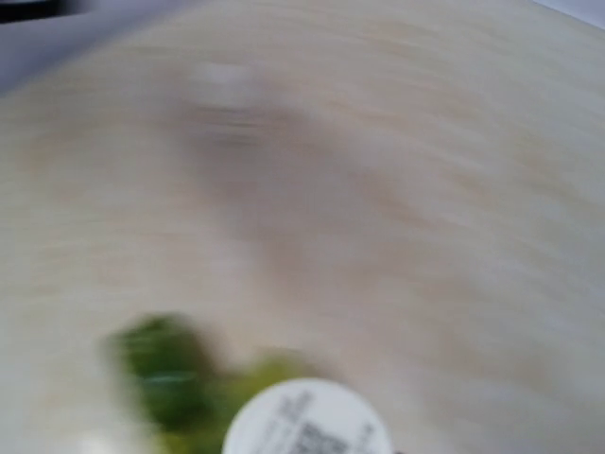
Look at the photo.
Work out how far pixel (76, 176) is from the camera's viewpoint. 16.4 in.
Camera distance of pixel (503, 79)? 15.5 in.
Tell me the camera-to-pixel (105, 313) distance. 11.9 in.
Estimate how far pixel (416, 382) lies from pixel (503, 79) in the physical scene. 11.3 in.
